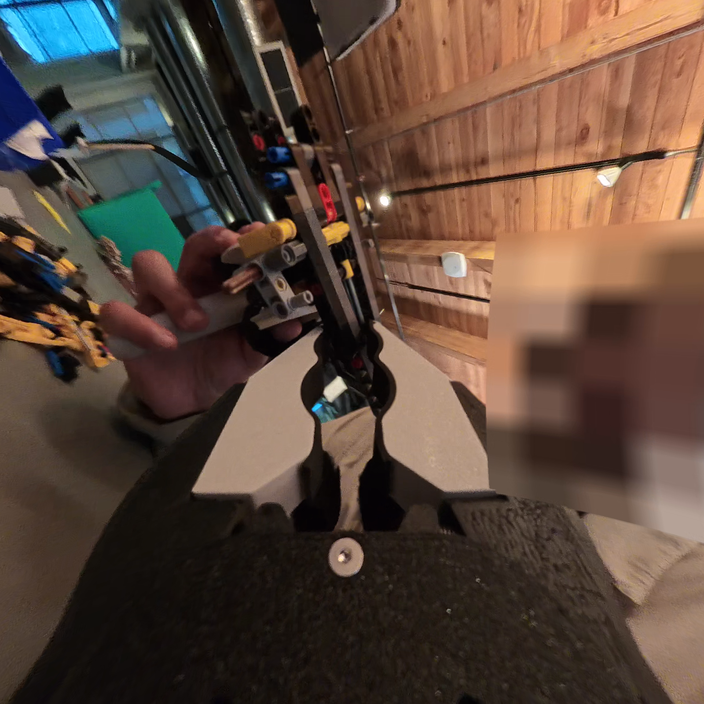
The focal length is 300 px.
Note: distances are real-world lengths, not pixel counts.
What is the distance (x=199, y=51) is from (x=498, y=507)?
236.42 inches

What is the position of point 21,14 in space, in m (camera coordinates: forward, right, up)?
(3.932, -4.396, 4.498)

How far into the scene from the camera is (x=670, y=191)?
185.4 cm

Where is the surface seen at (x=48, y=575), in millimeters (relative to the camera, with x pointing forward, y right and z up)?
(122, -125, -92)

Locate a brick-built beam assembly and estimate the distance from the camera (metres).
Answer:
[305,213], 0.109 metres

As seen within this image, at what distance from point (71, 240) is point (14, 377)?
644mm

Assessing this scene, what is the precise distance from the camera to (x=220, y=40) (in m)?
3.735

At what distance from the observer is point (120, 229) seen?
3.596 ft

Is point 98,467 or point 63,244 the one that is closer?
point 98,467

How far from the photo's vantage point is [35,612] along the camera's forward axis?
10.9cm

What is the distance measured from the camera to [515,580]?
0.155 feet

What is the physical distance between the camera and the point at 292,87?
2936mm

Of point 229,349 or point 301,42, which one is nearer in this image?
point 229,349

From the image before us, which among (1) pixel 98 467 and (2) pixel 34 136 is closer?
(1) pixel 98 467

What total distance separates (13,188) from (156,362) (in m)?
0.543

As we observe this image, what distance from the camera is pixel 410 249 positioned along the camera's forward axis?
344.2 cm

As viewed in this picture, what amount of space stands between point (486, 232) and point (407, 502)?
3.358 metres

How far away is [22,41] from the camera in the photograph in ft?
13.095
